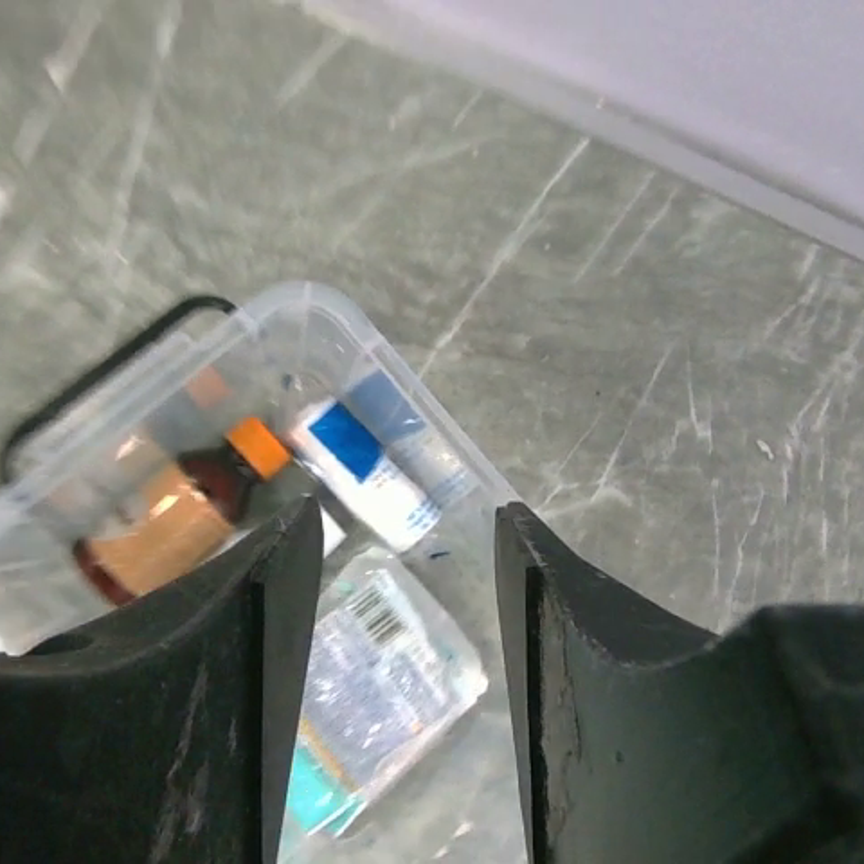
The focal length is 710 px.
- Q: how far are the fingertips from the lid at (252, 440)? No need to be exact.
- 19 centimetres.
